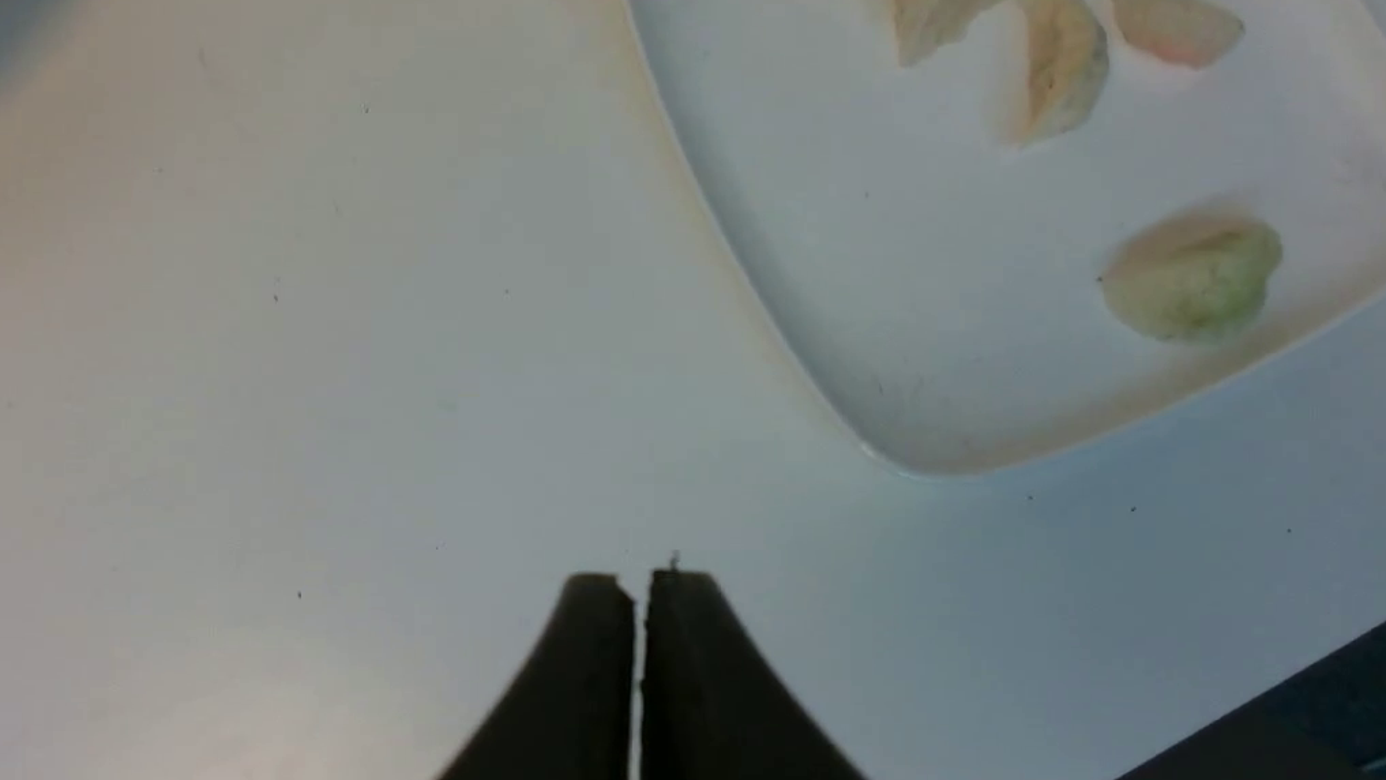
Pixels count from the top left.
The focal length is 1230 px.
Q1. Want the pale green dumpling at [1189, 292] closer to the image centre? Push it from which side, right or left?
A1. right

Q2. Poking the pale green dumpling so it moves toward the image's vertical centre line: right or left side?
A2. right

